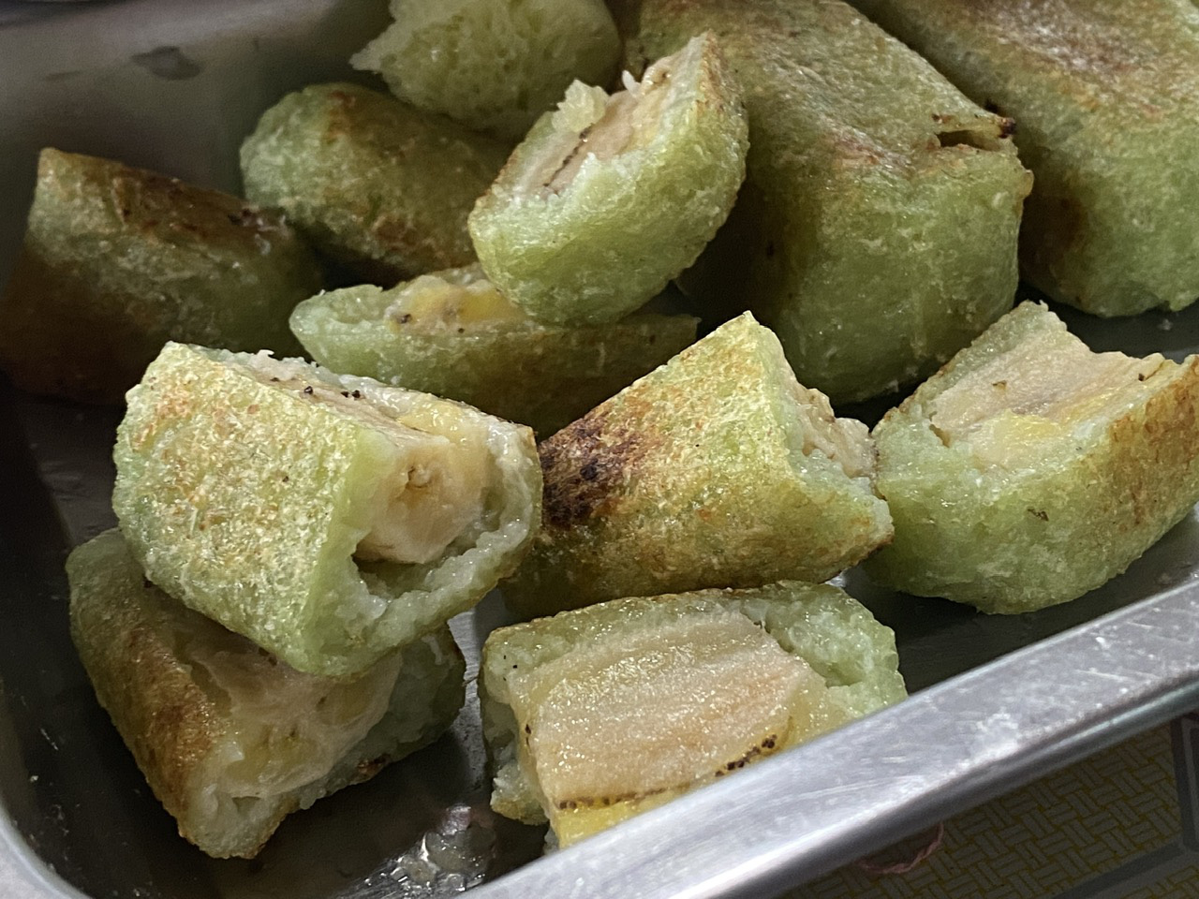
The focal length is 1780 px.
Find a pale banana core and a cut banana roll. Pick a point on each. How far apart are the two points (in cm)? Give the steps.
Pale banana core: pixel (658, 714), depth ≈ 20.8 cm
Cut banana roll: pixel (318, 502), depth ≈ 20.4 cm
Offset in the image plane ≈ 4.6 cm
Depth offset = 20.8 − 20.4 = 0.4 cm
Straight-line distance = √(offset in the image plane² + depth offset²) = √(4.6² + 0.4²) = 4.6 cm
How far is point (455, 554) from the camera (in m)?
0.216
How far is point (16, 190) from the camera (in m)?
0.307
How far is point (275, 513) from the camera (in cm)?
20.8
